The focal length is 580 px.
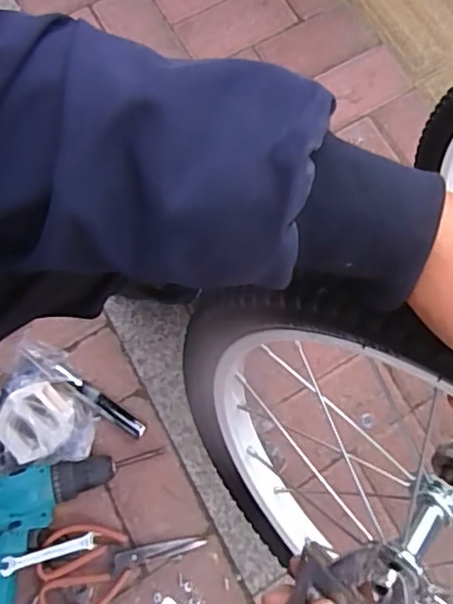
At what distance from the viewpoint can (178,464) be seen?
0.81 metres

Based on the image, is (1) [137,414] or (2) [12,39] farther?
(1) [137,414]

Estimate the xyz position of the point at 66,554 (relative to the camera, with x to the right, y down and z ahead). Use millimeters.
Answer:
(-193, 296, 773)

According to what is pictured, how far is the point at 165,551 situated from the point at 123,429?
0.15m

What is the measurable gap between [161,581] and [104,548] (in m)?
0.08

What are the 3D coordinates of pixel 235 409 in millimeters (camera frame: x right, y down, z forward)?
(8, 89, 530)

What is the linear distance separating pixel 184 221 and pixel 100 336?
1.975 ft

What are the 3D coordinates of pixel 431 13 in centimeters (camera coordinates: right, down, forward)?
(33.9, -47.4, 87.5)

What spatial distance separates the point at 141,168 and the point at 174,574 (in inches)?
26.86

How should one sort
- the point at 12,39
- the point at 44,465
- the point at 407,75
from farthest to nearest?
the point at 407,75, the point at 44,465, the point at 12,39

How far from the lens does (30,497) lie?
74.6 cm

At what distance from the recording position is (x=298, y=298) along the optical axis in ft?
1.10

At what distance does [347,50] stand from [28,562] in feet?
2.74

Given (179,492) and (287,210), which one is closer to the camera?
(287,210)

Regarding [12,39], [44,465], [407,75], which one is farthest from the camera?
[407,75]

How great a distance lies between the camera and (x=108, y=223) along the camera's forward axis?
252 millimetres

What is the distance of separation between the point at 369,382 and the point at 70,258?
62.0 centimetres

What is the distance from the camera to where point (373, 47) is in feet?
2.87

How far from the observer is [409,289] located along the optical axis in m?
0.25

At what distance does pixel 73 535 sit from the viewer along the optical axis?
0.78 m

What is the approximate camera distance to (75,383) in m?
0.80

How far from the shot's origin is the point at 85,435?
2.581 ft

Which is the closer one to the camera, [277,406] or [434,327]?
[434,327]
